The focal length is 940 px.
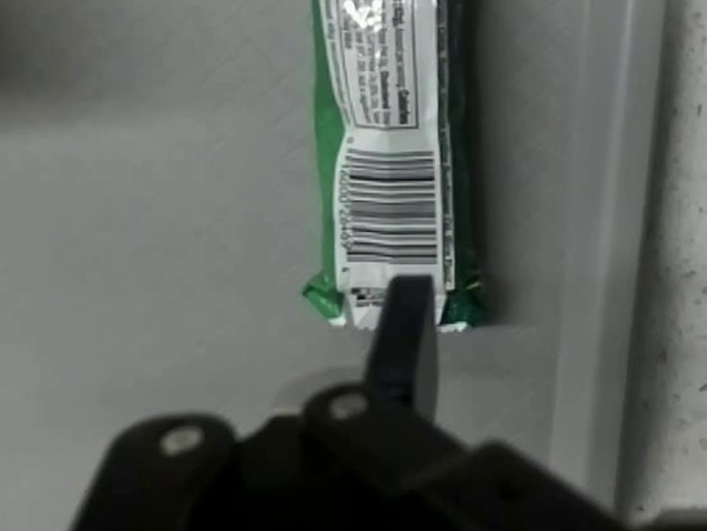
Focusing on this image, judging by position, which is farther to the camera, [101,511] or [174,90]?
[174,90]

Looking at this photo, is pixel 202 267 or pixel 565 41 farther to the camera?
pixel 202 267

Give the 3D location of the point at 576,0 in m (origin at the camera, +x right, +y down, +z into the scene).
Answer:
(0.060, -0.072, 0.247)

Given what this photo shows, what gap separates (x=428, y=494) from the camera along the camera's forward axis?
9.2 centimetres

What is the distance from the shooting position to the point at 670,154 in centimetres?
25.5

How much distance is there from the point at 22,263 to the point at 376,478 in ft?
0.761

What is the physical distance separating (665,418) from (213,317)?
0.462 ft

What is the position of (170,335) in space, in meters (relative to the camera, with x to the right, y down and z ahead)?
(-0.055, 0.021, 0.304)

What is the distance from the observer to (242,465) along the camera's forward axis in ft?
0.379

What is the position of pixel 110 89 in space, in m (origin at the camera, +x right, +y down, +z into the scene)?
(-0.070, -0.052, 0.286)

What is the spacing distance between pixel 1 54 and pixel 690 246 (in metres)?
0.208

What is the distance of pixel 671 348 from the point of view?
27.1 centimetres

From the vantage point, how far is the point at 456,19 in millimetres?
242

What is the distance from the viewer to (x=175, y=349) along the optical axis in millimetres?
305

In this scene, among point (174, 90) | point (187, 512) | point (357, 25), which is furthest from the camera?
point (174, 90)

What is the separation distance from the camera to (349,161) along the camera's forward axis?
0.249m

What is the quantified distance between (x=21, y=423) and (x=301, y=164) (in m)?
0.127

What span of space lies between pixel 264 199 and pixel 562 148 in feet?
0.292

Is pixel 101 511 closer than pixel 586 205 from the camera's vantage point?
Yes

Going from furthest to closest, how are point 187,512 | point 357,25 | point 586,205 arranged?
point 586,205 → point 357,25 → point 187,512

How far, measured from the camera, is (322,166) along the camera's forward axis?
25.9cm

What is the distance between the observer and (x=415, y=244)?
25.3 centimetres
